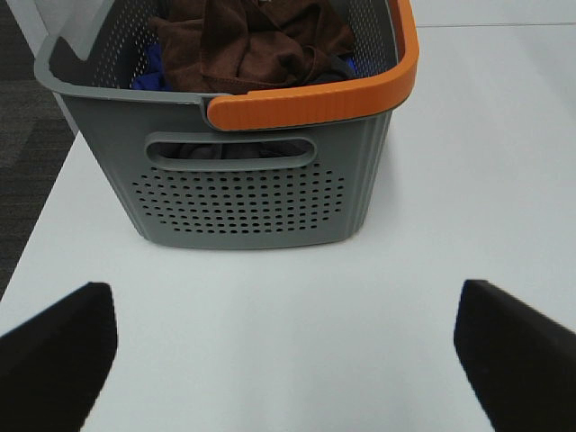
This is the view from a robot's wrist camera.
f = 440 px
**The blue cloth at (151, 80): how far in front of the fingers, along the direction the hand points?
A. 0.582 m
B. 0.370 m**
B. 0.370 m

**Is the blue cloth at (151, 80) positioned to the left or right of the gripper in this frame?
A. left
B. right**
A. left

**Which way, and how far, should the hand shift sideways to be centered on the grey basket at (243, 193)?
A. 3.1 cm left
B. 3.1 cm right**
A. 3.1 cm left

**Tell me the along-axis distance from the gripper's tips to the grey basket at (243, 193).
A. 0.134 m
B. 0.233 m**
B. 0.233 m

